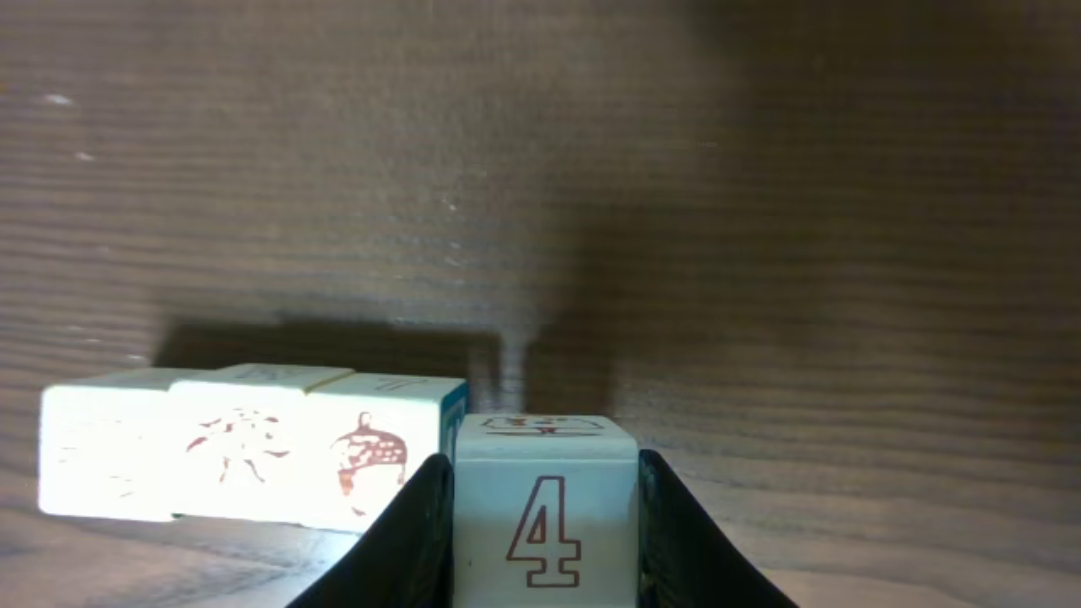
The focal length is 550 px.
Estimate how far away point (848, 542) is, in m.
0.139
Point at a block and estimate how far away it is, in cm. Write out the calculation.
Position in the image: (546, 466)
Edge pixels: (455, 510), (635, 510)
Size in the image = 635 - 455 = 180 px
Physical size ~ 2.8 cm
Distance from the camera = focal length * physical size / size in the image = 550 * 2.8 / 180 = 8.6 cm
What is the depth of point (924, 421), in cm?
13.7
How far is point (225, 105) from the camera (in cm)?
15.0
